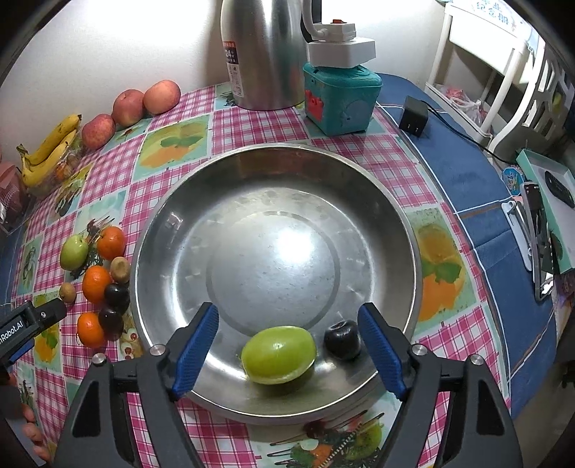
Report the depth value at point (470, 194).
a: 21.8 cm
b: 37.1 cm
c: 63.2 cm
d: 12.8 cm
Answer:
a
What is the direct line distance between point (264, 185) and point (165, 90)?
a: 30.3 cm
b: 54.7 cm
Answer:
a
Estimate how far from the lens point (257, 285) is.
a: 27.0 cm
b: 12.0 cm
c: 18.0 cm
d: 40.5 cm
Answer:
c
distance from point (385, 301) to point (316, 258)?
a: 6.9 cm
b: 60.4 cm
c: 14.2 cm
d: 29.3 cm
Answer:
a
distance from camera to point (169, 217)?
a: 12.7 cm
b: 26.6 cm
c: 18.4 cm
d: 8.7 cm
Answer:
c
i need the depth for point (264, 185)
a: 21.7 cm
b: 45.2 cm
Answer:
a
